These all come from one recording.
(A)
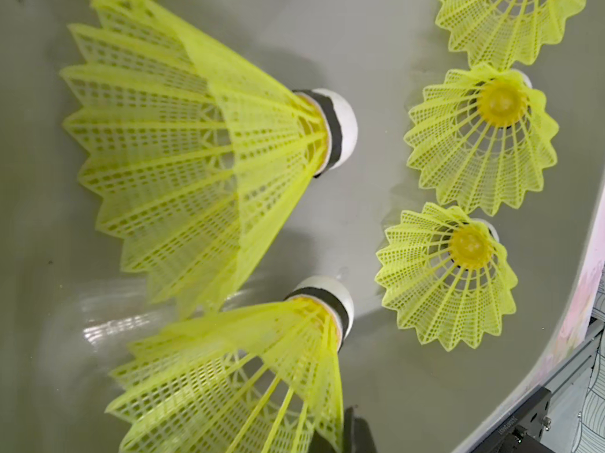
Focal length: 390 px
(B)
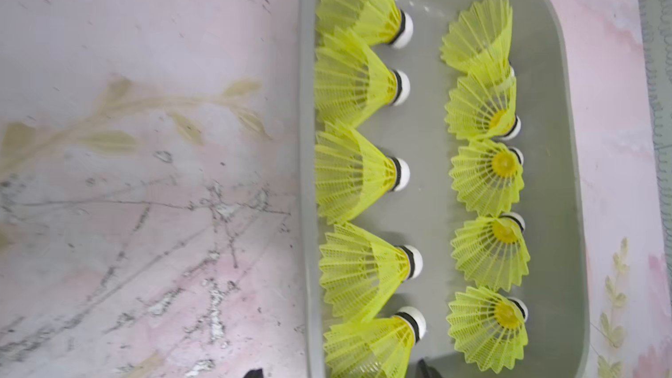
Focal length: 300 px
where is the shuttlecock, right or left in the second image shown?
right
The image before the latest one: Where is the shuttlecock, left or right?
right
